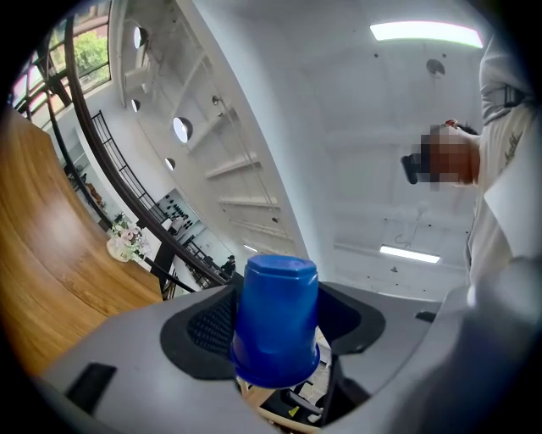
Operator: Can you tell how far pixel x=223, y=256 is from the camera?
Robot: Estimated at 7360 mm.
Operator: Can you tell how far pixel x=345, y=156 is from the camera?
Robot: Estimated at 2222 mm.
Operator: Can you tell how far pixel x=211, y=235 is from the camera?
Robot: Estimated at 7111 mm.
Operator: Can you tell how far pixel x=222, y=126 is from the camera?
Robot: Estimated at 3260 mm.
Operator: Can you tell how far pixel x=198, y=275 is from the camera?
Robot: Estimated at 4365 mm.
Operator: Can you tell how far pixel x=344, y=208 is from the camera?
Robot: Estimated at 2968 mm.
